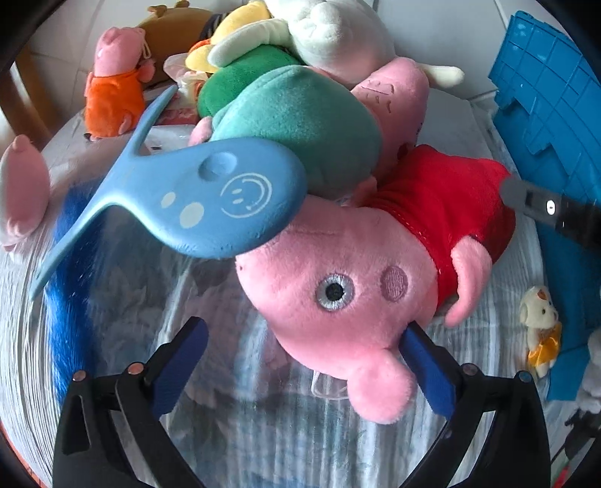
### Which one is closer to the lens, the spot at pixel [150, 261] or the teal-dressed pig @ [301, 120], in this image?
the teal-dressed pig @ [301, 120]

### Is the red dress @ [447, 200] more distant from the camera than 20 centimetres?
no

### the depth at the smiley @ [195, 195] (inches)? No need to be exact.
3 inches

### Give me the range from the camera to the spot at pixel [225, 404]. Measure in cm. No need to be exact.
13 centimetres

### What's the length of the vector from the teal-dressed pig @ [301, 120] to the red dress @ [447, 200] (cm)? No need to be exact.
8 centimetres

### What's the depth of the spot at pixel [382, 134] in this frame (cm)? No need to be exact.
12 centimetres

